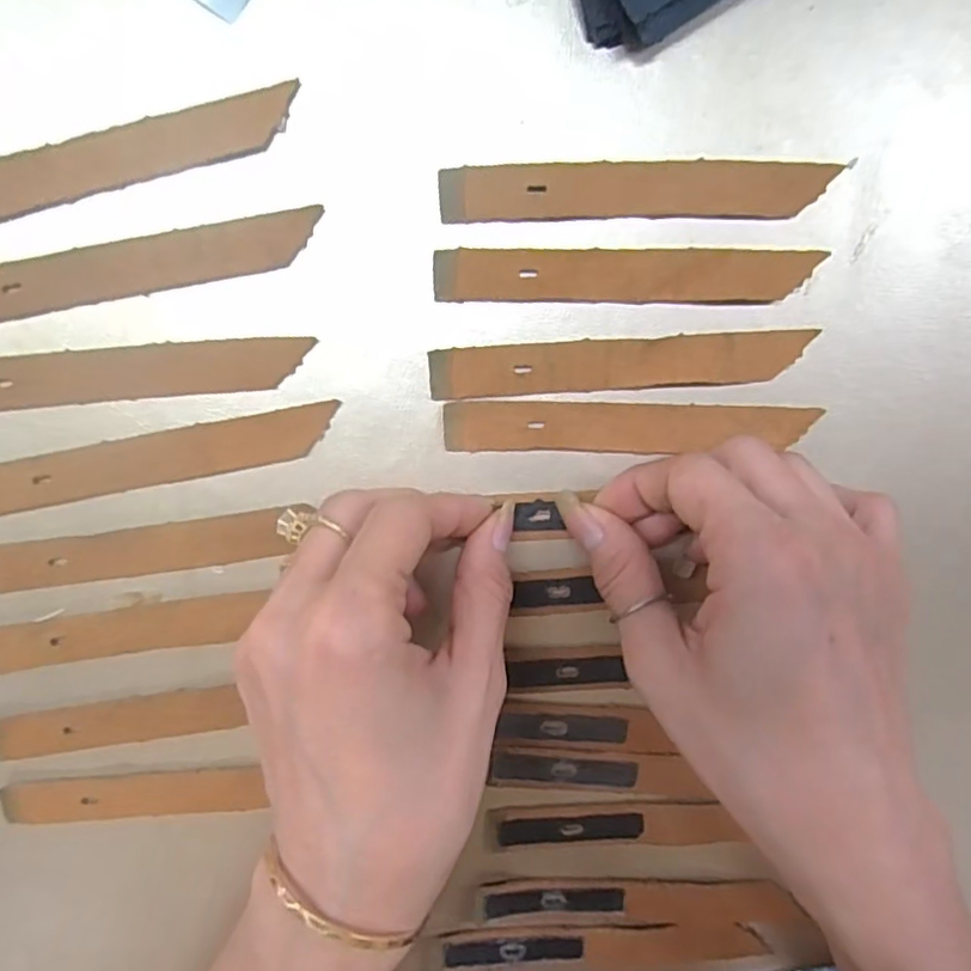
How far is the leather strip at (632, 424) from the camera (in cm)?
23.4
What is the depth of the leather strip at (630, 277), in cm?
22.5
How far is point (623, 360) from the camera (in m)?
0.228
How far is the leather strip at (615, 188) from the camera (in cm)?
22.2
